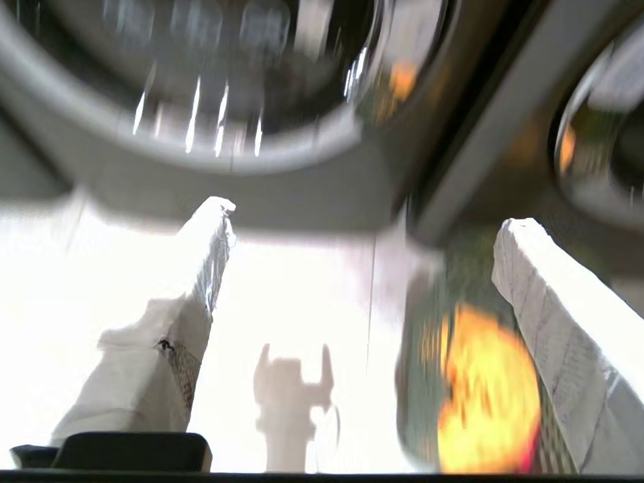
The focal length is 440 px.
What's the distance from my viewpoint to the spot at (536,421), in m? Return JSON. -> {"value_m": 0.733}
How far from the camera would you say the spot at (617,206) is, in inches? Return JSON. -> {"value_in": 26.8}
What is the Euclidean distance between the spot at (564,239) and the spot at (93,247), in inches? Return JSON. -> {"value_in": 38.2}
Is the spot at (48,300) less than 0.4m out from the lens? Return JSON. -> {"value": false}
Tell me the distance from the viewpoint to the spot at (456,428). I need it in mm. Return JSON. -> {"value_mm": 735}
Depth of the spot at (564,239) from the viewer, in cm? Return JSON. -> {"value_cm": 80.2}
